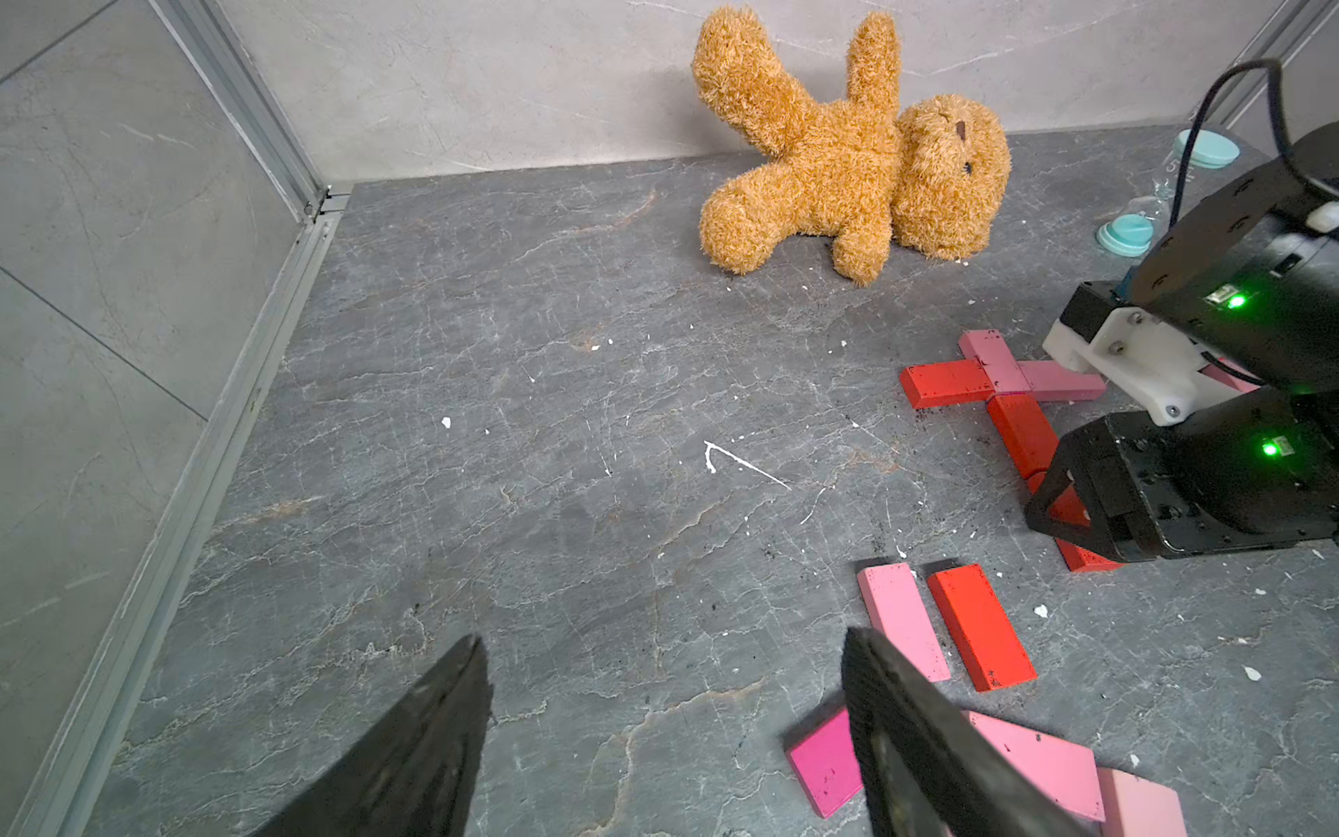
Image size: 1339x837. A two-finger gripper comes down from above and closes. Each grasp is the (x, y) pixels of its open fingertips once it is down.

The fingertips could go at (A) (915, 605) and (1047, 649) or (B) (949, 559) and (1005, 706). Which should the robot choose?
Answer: B

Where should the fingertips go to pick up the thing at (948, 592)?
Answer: [[942, 549], [1012, 720]]

